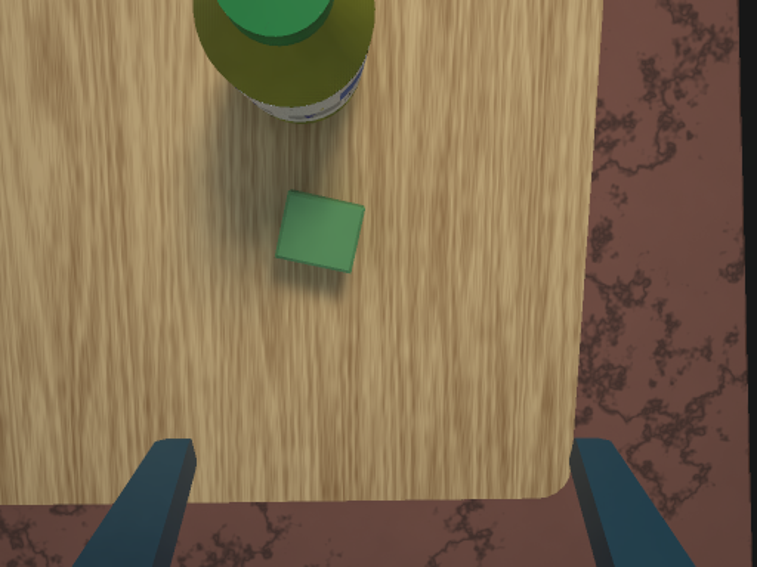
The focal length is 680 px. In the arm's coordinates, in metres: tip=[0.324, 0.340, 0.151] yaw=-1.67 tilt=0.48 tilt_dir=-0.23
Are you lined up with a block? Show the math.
Block: at (320, 231)
Where the gripper would land: (353, 277)
Error right in the image ≈ -0.013 m
Error up in the image ≈ 0.024 m
Image right, in the arm's axes = (cos(yaw), sin(yaw)) = (cos(-1.67), sin(-1.67)) = (-0.099, -0.995)
Image up, in the arm's axes = (-sin(yaw), cos(yaw)) = (0.995, -0.099)
Move = error right * image right + error up * image up = -0.013 * (-0.099, -0.995) + 0.024 * (0.995, -0.099) = (0.025, 0.011) m
Goal = tip + move = (0.324, 0.340) + (0.025, 0.011) = (0.349, 0.351) m
Distance to move = sqrt(0.025^2 + 0.011^2) = 0.027 m
Lined up (within 0.02 m)? 0.027 >= 0.02, so no
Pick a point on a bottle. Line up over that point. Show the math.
Bottle: at (289, 52)
Where the gripper would land: (353, 277)
Error right in the image ≈ -0.019 m
Error up in the image ≈ 0.080 m
Image right, in the arm's axes = (cos(yaw), sin(yaw)) = (cos(-1.67), sin(-1.67)) = (-0.099, -0.995)
Image up, in the arm's axes = (-sin(yaw), cos(yaw)) = (0.995, -0.099)
Move = error right * image right + error up * image up = -0.019 * (-0.099, -0.995) + 0.080 * (0.995, -0.099) = (0.081, 0.011) m
Goal = tip + move = (0.324, 0.340) + (0.081, 0.011) = (0.405, 0.351) m
Distance to move = sqrt(0.081^2 + 0.011^2) = 0.082 m
Lined up before the move (within 0.02 m)? 0.082 >= 0.02, so no
